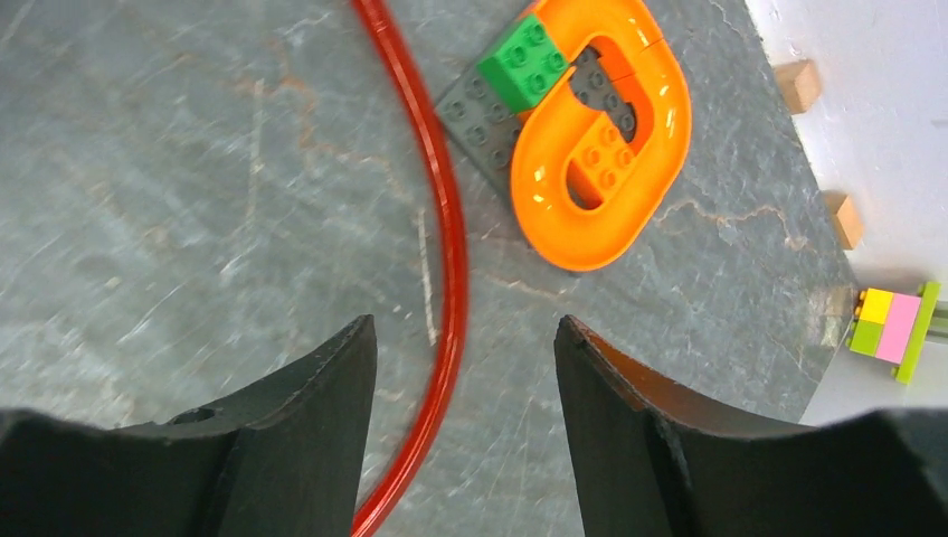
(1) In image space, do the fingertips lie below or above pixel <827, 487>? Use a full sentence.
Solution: In the image, the fingertips are above pixel <827, 487>.
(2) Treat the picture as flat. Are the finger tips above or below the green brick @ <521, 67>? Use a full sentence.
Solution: In the picture, the finger tips are below the green brick @ <521, 67>.
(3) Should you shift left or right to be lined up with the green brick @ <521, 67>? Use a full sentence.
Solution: The side of the gripper that the green brick @ <521, 67> is on is the right.
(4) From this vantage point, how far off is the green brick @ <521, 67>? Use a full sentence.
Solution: The depth of the green brick @ <521, 67> is 227 millimeters.
